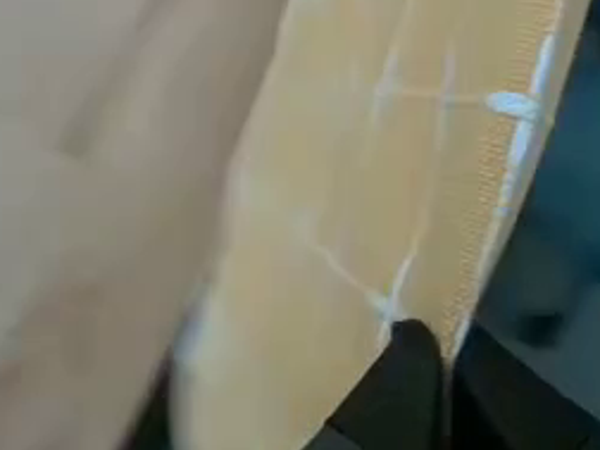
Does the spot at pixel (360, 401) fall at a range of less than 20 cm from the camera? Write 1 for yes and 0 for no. 1
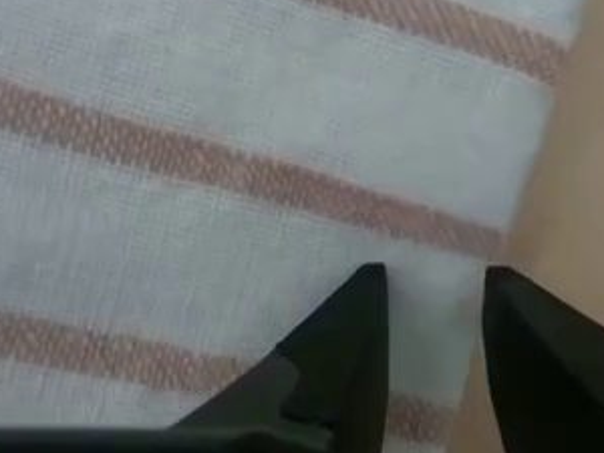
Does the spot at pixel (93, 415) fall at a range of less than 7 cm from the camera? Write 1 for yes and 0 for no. 0
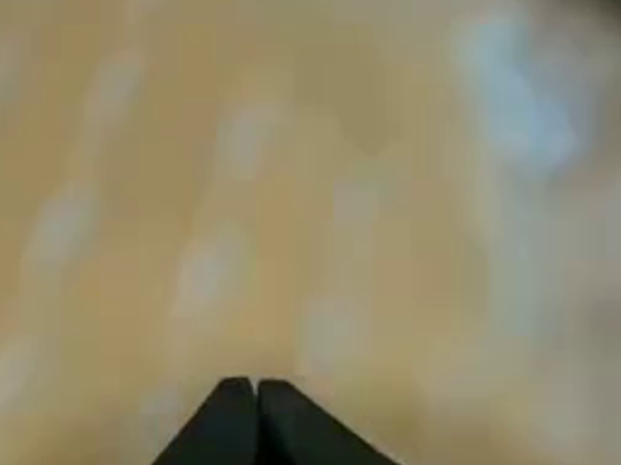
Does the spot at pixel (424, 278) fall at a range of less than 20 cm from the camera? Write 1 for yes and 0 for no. 0
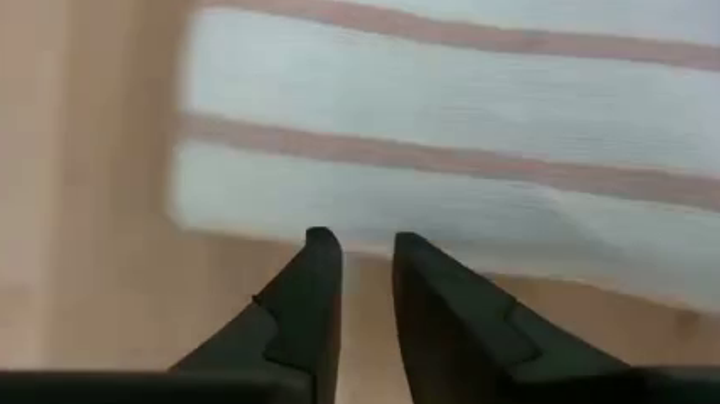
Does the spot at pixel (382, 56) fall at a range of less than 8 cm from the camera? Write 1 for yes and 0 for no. 0
